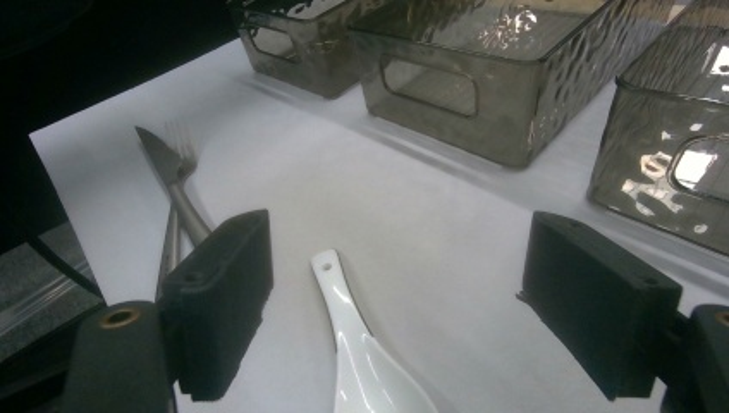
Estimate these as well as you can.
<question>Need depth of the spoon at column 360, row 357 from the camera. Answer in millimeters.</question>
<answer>178 mm</answer>
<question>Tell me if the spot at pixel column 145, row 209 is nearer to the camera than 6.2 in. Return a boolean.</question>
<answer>false</answer>
